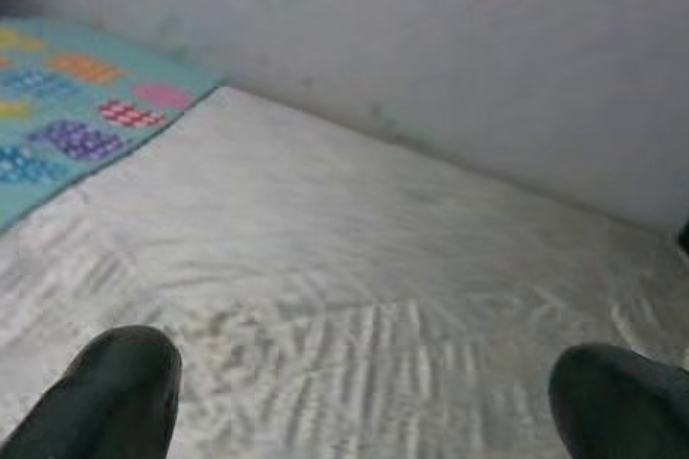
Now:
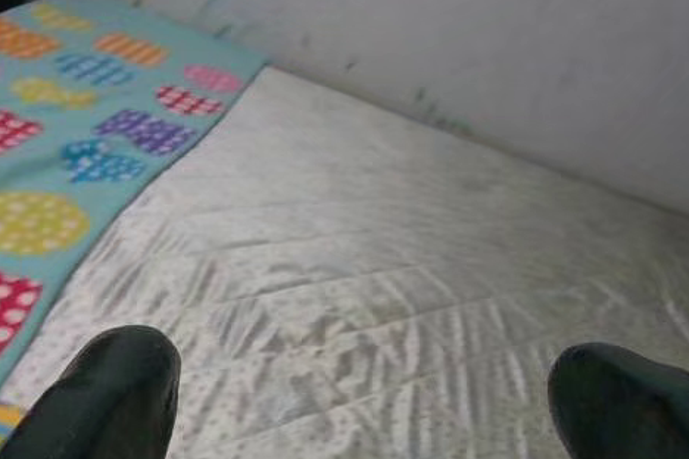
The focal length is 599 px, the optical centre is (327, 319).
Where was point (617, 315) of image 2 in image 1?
[553, 319]
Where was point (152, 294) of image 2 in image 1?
[45, 287]
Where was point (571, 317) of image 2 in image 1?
[500, 319]
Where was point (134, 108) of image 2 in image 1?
[71, 118]
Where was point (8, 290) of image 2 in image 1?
out of view
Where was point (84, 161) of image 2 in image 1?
[4, 164]
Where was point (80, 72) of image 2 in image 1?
[22, 86]
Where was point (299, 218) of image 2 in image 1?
[222, 221]
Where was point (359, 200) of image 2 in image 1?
[292, 207]
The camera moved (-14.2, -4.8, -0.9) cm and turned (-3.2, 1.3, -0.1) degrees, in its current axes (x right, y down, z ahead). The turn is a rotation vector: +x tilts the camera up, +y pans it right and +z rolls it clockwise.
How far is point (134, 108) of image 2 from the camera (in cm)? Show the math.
Match in image 1: (71, 118)
Lens distortion: small
With the camera's turn undone = (71, 118) rotated by (3.2, -1.3, 0.1) degrees = (50, 77)
Shift in x = 50 - 134 = -84 px
Pixels from centre = 50 - 327 = -277 px
Depth = (focal length * move right - pixels from centre * move ahead) / shift = (599 * (-14.2) - (-277) * (-0.9)) / (-84) = (-8505.8 - 249.3) / (-84) = -8755.1 / (-84) = 104.2 cm
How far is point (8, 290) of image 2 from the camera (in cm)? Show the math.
Match in image 1: out of view, so can't triangulate
Depth: about 61.4 cm
